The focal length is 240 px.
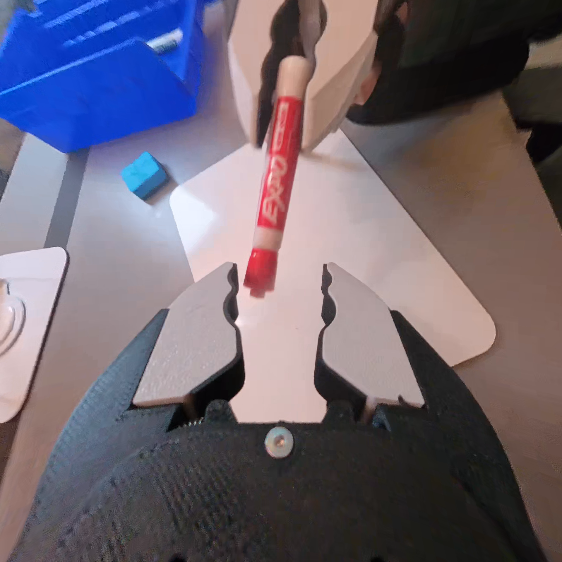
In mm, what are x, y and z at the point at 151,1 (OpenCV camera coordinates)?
(-205, -441, 373)

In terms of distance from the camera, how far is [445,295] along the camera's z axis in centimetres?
20.2

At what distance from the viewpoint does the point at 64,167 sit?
0.407 m

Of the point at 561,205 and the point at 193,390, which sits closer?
the point at 193,390

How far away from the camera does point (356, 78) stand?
0.357 feet

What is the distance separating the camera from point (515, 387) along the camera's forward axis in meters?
0.173

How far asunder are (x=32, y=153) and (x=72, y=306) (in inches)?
14.44

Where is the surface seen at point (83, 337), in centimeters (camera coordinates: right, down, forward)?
(-24.2, 6.9, 28.9)

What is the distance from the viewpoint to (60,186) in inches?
15.53

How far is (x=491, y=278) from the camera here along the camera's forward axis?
19.7 cm

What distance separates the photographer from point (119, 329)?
278 millimetres

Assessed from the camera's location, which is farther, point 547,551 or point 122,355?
point 547,551

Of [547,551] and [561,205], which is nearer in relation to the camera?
[547,551]

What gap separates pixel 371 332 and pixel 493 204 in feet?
0.738

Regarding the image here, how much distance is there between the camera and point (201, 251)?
281mm

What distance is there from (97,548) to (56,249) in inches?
17.23

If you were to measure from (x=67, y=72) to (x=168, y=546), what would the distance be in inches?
17.95
